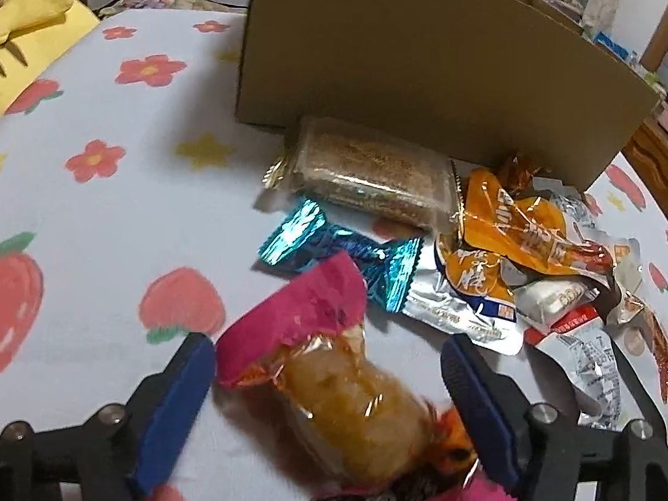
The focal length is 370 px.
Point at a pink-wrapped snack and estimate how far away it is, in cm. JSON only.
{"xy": [352, 407], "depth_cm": 9.3}
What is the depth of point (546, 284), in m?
0.176
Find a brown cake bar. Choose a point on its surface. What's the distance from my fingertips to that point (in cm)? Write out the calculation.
Where the fingertips would meet: pixel (330, 337), depth ≈ 13.1 cm
Brown cake bar: pixel (370, 172), depth ≈ 18.4 cm
Forward = object depth - fingertip depth = 18.4 - 13.1 = 5.3 cm
Right of the fingertips ≈ 2.0 cm
Down from the fingertips ≈ -6.9 cm
Distance = sqrt(forward^2 + right^2 + down^2) = sqrt(5.3^2 + 2.0^2 + (-6.9)^2) = 8.9 cm
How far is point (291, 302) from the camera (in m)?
0.106
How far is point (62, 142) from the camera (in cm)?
17.3
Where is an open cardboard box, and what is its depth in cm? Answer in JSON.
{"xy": [424, 40], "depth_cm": 17.4}
